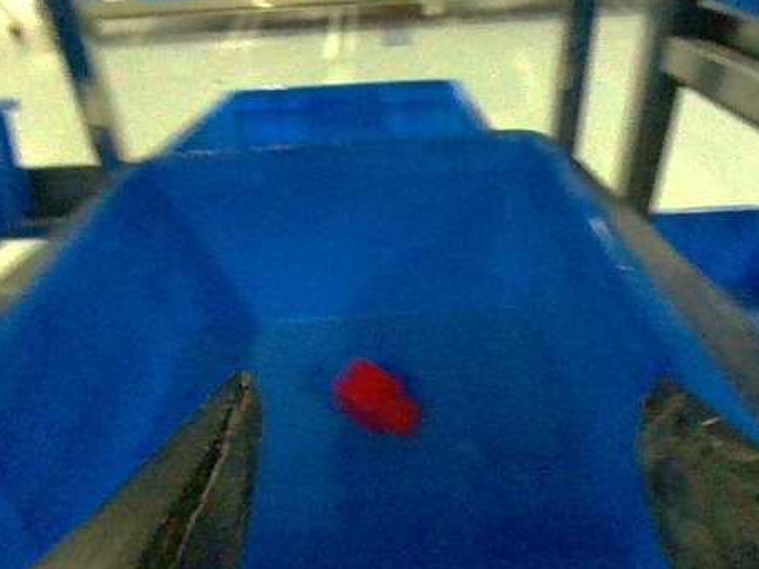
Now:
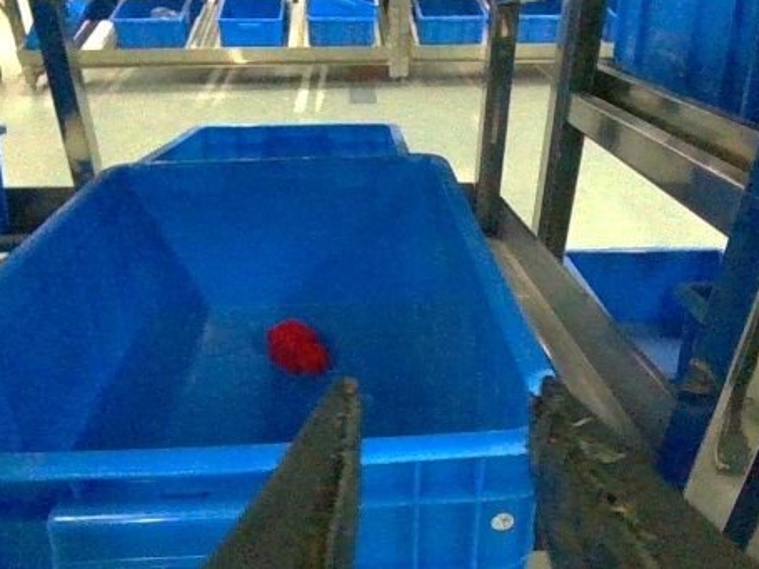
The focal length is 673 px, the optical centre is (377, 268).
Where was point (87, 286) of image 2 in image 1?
[113, 322]
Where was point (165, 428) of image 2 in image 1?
hidden
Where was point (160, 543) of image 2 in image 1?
out of view
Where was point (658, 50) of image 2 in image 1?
out of view
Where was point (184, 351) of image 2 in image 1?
hidden
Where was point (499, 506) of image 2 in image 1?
out of view
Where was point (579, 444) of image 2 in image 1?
on the gripper
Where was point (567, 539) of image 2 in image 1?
on the gripper
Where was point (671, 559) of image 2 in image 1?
on the gripper
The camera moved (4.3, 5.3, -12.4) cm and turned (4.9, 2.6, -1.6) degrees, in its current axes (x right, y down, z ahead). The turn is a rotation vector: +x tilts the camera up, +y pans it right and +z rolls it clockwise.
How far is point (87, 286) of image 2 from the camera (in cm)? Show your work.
Match in image 1: (113, 322)
Lens distortion: small
With the camera's turn undone = (113, 322) rotated by (-4.9, -2.6, 1.6) degrees = (72, 374)
Parallax in y = 374 - 286 = 88 px
Pixels from centre = 374 - 268 = 106 px
Depth = (focal length · move down - pixels from centre · move ahead) / parallax = (673 · 5.3 - 106 · (-12.4)) / 88 = (3566.9 - (-1314.4)) / 88 = 4881.3 / 88 = 55.5 cm
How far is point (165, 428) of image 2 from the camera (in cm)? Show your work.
Match in image 1: hidden, so can't triangulate
Depth ≈ 54.5 cm
